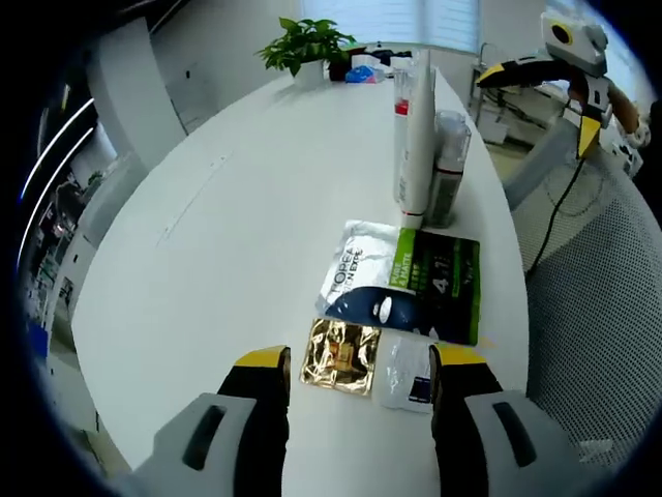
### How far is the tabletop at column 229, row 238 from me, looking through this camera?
It's about 275 millimeters away.

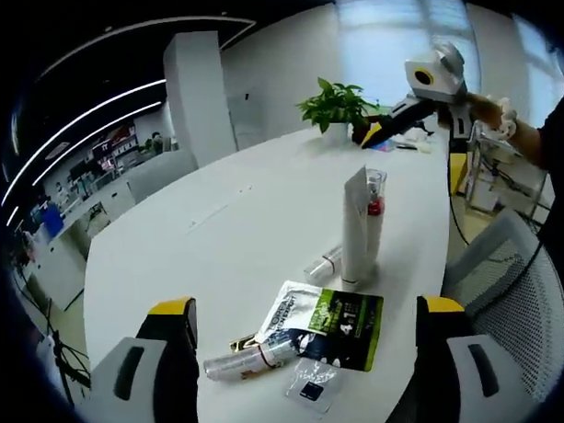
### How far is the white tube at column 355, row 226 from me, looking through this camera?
It's about 192 millimeters away.

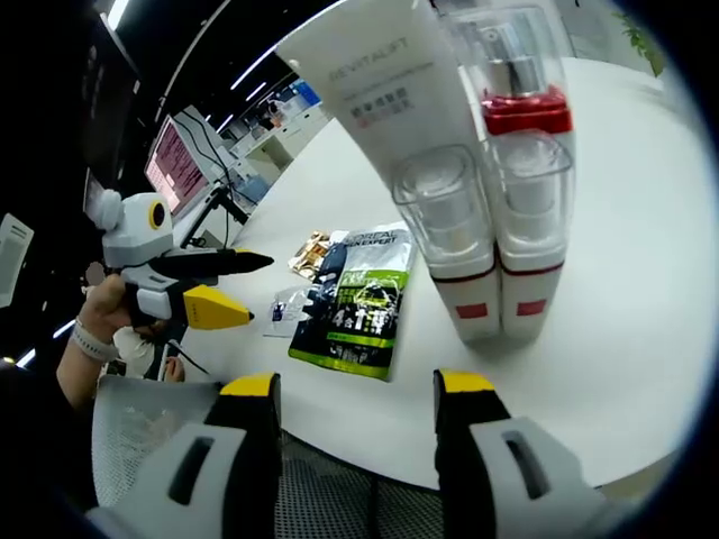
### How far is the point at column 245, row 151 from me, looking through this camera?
It's about 3078 millimeters away.

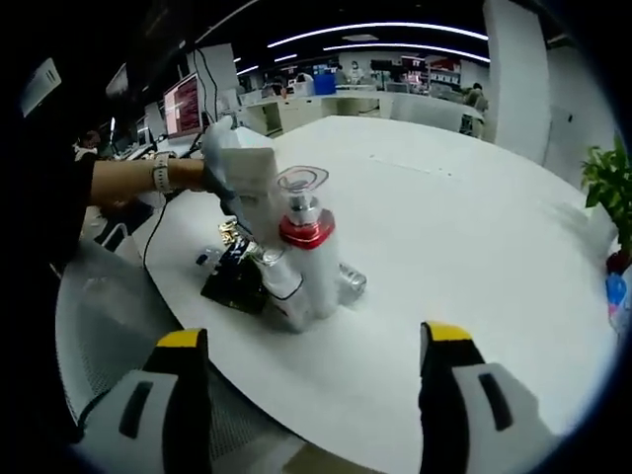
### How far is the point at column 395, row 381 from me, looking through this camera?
It's about 160 millimeters away.

